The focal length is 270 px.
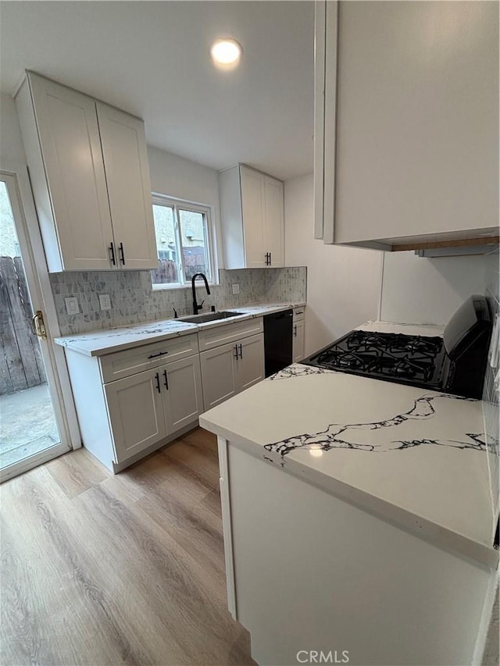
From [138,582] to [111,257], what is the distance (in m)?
1.90

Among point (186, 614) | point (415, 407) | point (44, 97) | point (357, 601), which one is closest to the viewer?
point (357, 601)

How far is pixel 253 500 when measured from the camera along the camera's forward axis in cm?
79

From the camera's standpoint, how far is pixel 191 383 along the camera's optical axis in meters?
2.27

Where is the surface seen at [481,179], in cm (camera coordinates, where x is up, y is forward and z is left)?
(25, 44, -37)

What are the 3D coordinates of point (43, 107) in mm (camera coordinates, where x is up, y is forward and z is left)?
(1303, 1564, 1193)

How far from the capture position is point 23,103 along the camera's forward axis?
1.63 m

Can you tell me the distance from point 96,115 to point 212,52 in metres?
0.88

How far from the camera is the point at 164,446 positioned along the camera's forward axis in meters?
2.21

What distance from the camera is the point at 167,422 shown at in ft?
6.94

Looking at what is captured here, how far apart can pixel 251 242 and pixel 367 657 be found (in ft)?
10.3

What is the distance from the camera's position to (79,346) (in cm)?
174

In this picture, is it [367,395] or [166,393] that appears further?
[166,393]

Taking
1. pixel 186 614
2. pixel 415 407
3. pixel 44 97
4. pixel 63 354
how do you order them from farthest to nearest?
pixel 63 354
pixel 44 97
pixel 186 614
pixel 415 407

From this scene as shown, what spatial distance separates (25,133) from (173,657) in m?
2.79

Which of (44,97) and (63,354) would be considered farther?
(63,354)

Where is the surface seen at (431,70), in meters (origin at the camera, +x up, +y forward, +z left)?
(0.44, 0.46, -0.31)

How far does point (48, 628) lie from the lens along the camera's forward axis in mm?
1106

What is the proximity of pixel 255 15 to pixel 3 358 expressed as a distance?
96.4 inches

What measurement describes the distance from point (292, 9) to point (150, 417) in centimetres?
240

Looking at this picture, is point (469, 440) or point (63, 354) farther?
point (63, 354)

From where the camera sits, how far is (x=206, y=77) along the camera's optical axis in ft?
5.26

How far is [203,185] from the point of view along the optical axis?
294cm
